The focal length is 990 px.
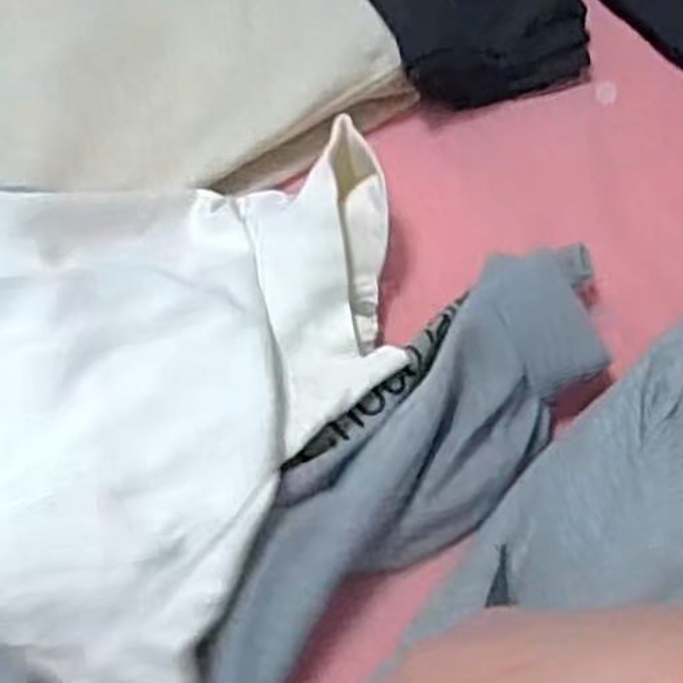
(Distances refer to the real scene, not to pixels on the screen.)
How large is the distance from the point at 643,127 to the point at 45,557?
507 millimetres

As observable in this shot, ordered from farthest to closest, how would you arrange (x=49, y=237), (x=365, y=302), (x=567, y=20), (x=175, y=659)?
(x=567, y=20) > (x=365, y=302) > (x=49, y=237) > (x=175, y=659)

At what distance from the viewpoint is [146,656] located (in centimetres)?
50.4

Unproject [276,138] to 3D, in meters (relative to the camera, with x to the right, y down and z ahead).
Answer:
(-0.044, -0.139, 0.668)

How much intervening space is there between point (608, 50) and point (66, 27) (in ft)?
1.30

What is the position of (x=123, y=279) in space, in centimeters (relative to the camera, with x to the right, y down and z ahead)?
(-12.7, -3.6, 57.6)

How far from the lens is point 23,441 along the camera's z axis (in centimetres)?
51.8

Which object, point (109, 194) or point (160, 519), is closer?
point (160, 519)

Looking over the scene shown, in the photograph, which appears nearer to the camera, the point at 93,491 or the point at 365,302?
the point at 93,491

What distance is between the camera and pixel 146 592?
19.74 inches

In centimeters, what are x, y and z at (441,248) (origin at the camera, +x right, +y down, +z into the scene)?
(6.9, -6.4, 67.7)

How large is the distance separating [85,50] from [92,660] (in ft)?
1.29

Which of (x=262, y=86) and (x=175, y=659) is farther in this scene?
(x=262, y=86)

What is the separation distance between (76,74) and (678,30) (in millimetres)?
446

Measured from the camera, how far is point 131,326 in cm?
55.9

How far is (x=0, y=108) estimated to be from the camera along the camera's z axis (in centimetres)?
64.9

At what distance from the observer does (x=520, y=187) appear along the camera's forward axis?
70.2 cm

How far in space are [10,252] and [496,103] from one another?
1.195 feet

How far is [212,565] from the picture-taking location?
1.689 ft

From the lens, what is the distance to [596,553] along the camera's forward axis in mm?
490

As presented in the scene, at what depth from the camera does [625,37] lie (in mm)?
740

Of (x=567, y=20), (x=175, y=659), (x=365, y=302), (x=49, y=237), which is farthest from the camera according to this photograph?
(x=567, y=20)

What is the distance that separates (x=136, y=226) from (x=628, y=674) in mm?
404
